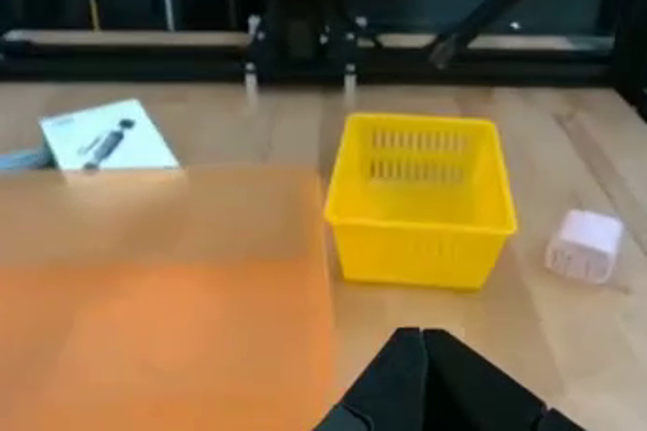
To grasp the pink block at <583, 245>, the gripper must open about 4.1 centimetres.
